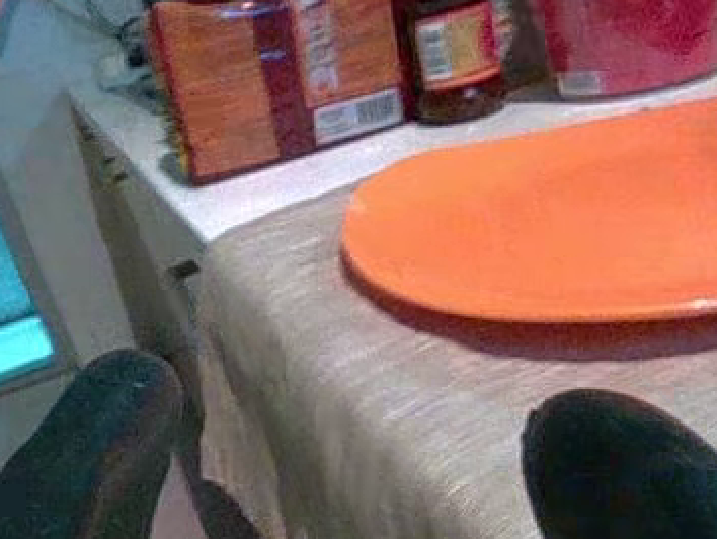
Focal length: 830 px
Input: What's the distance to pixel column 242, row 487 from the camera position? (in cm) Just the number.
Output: 44.0
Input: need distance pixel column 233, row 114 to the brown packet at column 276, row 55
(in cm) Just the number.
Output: 4.9
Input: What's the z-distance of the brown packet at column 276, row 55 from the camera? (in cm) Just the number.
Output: 57.9
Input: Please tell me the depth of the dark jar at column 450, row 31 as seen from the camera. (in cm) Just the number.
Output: 56.8
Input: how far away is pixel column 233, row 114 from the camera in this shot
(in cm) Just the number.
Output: 58.5
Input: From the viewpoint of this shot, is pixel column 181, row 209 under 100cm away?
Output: yep
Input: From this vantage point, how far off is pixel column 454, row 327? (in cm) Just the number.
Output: 29.0
